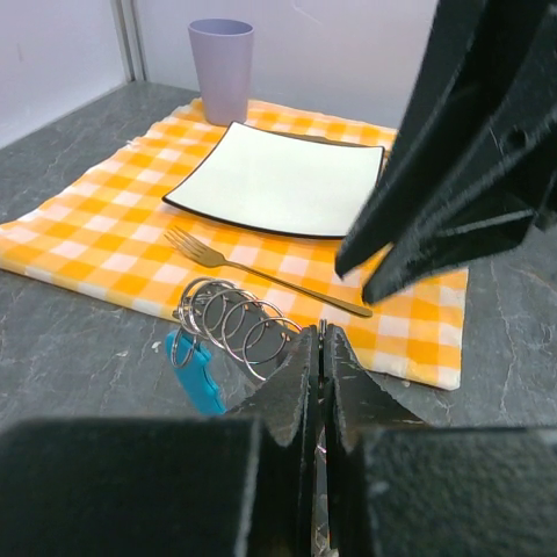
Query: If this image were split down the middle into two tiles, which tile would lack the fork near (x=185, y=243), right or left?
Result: right
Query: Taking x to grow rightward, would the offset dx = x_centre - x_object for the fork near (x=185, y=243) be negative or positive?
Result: positive
